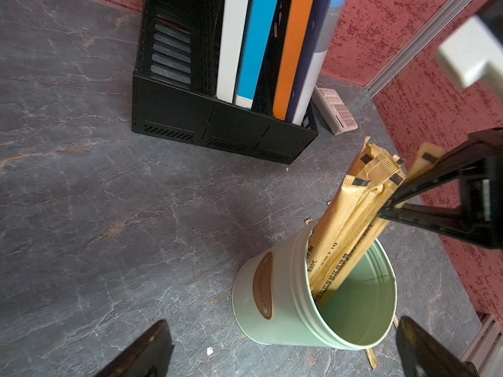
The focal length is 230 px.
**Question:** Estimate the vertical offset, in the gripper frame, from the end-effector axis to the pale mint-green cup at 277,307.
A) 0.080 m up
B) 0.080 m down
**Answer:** B

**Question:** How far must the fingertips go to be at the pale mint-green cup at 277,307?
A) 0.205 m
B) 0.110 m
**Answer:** B

